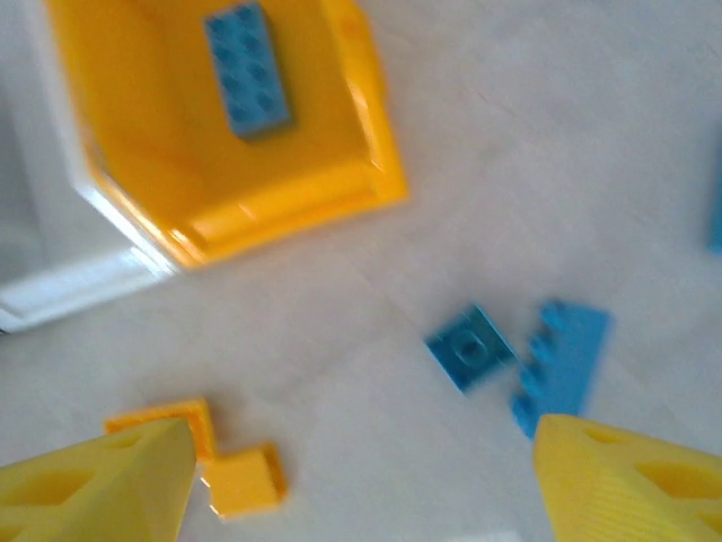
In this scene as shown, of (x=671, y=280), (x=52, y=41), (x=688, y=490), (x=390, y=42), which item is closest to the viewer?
(x=688, y=490)

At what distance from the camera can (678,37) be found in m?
0.204

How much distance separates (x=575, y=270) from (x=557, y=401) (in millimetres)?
66

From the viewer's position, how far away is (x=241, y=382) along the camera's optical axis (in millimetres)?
253

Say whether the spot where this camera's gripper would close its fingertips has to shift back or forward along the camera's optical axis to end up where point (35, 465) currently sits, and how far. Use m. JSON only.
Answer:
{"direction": "back", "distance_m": 0.022}

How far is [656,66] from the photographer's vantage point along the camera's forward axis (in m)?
0.207

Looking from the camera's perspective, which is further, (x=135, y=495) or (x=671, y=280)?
(x=671, y=280)

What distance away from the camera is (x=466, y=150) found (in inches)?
8.86

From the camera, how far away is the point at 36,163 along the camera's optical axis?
0.276 m

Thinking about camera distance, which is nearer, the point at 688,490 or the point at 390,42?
the point at 688,490

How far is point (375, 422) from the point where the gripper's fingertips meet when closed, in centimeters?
15.2

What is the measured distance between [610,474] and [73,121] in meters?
0.212

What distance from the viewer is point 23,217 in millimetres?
268

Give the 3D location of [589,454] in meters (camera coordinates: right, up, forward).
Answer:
(0.039, -0.030, 0.072)

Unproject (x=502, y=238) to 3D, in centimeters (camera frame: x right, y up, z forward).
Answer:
(7.4, 1.7, 22.2)

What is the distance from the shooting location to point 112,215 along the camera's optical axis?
19.5 centimetres

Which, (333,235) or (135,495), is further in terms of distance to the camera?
(333,235)

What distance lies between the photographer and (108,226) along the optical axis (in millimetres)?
266

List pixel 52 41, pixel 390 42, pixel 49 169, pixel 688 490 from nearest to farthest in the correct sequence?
pixel 688 490 → pixel 52 41 → pixel 390 42 → pixel 49 169

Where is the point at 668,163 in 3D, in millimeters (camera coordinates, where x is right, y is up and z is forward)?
(147, 51, 206)

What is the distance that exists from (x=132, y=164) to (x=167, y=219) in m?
0.028

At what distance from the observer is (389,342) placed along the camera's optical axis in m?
0.235

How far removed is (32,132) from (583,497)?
33.9 cm

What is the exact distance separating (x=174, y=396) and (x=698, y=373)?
0.276m

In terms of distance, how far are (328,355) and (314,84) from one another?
14.7cm

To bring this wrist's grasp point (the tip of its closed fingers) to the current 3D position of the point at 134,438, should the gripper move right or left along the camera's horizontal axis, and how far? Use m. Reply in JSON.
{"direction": "left", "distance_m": 0.042}

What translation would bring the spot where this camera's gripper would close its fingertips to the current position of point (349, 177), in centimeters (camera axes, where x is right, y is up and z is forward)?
(-0.4, 7.7, 10.3)
